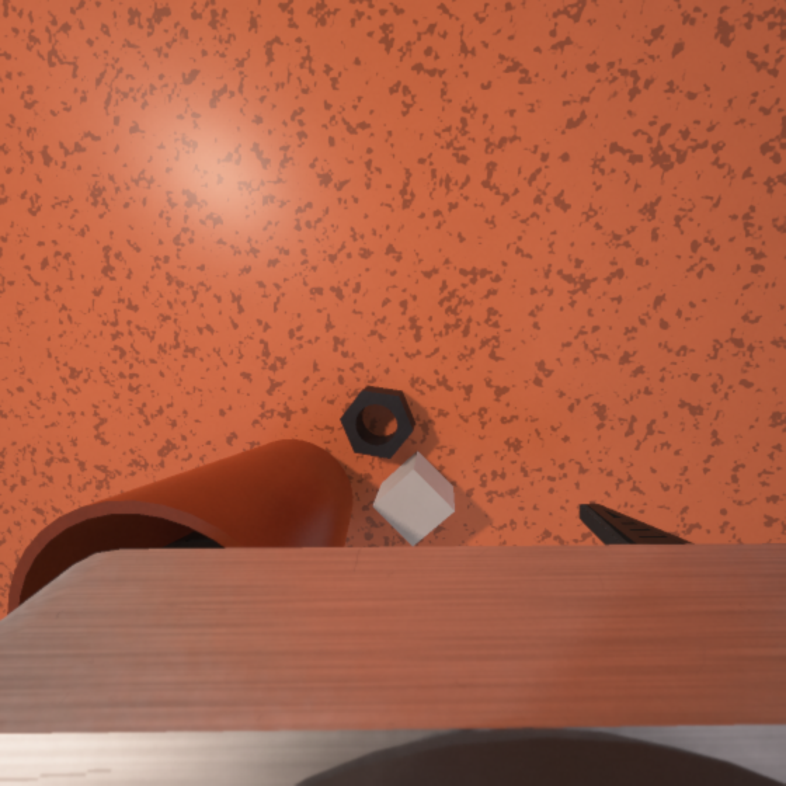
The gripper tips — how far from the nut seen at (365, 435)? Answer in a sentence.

The nut seen at (365, 435) is located 4.1 cm from the end effector's fingertips.

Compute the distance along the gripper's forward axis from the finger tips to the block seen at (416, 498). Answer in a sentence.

In the gripper's forward direction, the gap from the tips to the block seen at (416, 498) measures 1.4 cm.

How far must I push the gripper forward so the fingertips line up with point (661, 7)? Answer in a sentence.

Along the tool axis, point (661, 7) sits beyond the tool tip by 2.7 cm.

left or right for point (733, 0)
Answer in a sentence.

In the photo, point (733, 0) is found to the right of the gripper.

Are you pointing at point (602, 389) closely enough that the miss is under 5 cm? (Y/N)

N

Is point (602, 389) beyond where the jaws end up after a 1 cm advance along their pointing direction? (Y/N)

Y

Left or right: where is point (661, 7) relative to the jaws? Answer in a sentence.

The lateral correction needed for point (661, 7) is to the right.

